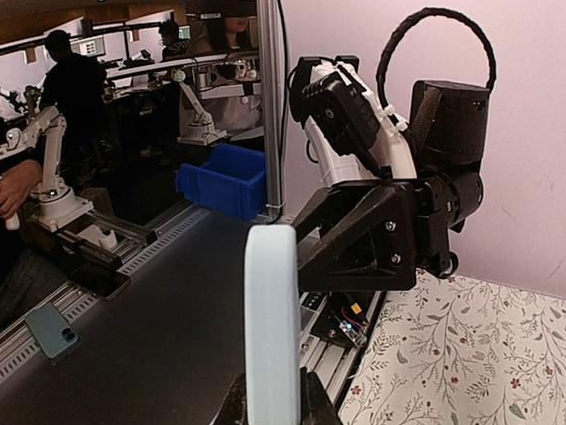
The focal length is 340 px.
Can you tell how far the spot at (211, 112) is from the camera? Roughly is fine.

I'd say 130 cm.

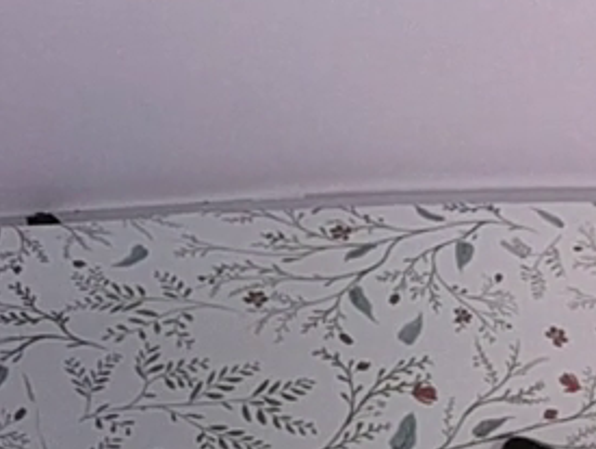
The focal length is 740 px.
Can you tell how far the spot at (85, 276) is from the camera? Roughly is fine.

I'd say 49 cm.

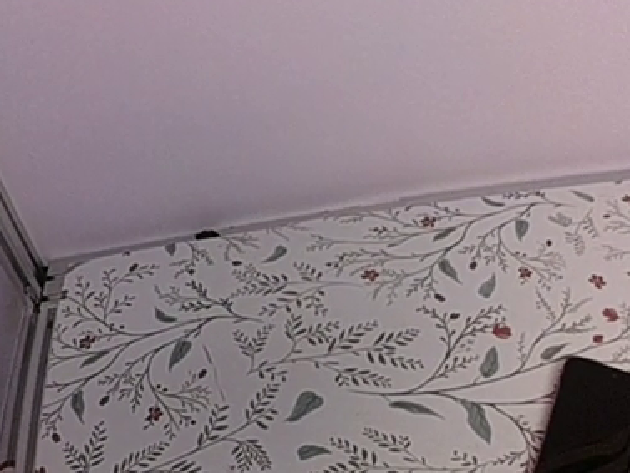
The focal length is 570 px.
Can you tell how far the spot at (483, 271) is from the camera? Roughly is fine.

I'd say 50 cm.

